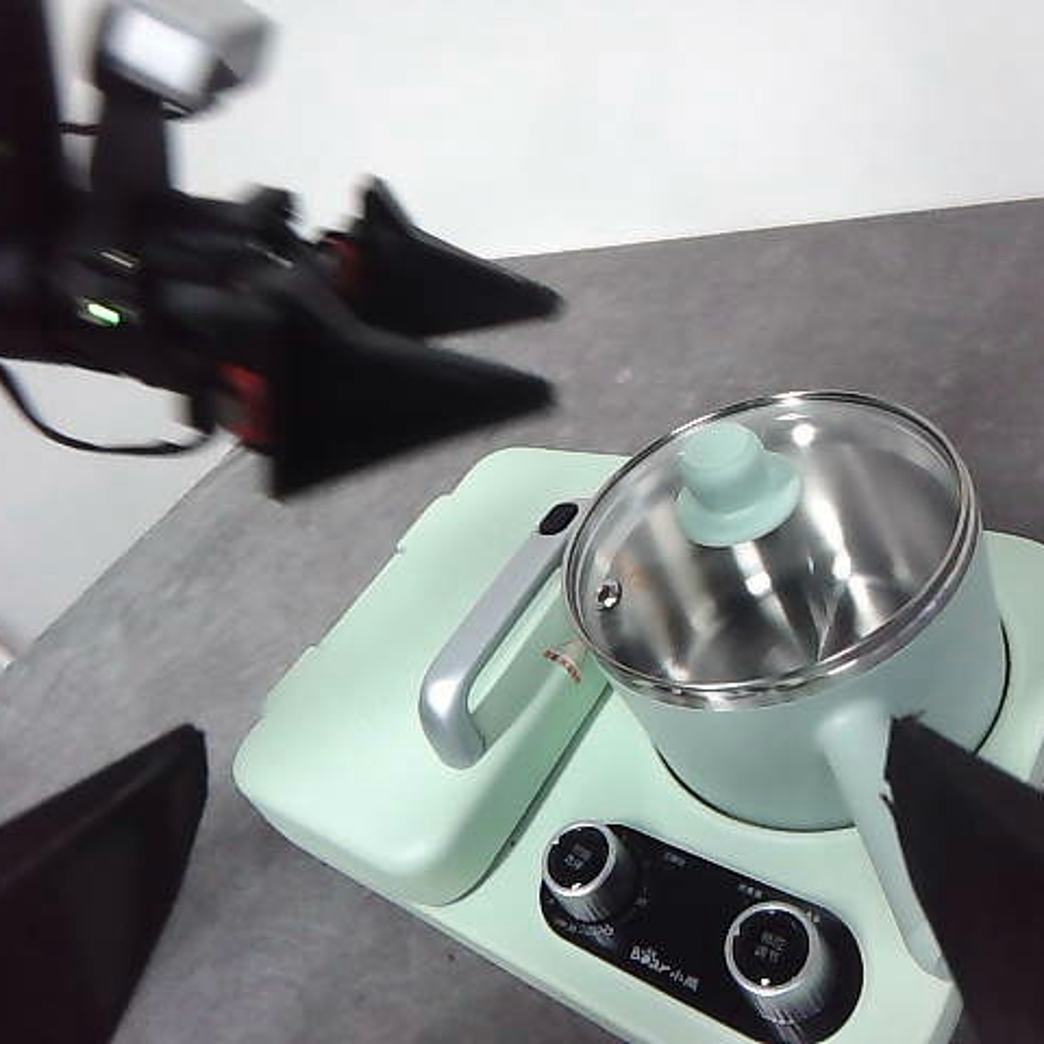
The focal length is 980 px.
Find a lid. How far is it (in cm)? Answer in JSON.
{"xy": [773, 549], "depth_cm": 35.8}
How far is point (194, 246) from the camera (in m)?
0.292
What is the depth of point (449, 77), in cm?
92.2
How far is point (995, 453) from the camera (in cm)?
54.8
